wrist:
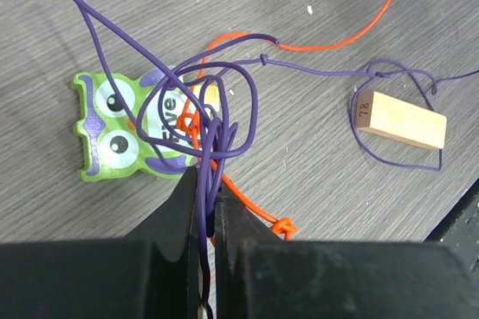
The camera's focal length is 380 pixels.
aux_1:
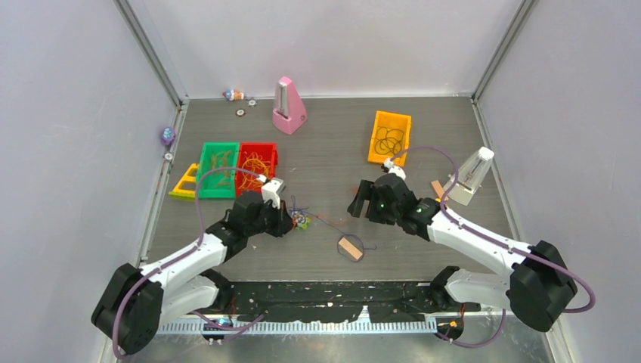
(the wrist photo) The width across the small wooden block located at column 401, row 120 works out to 28 mm.
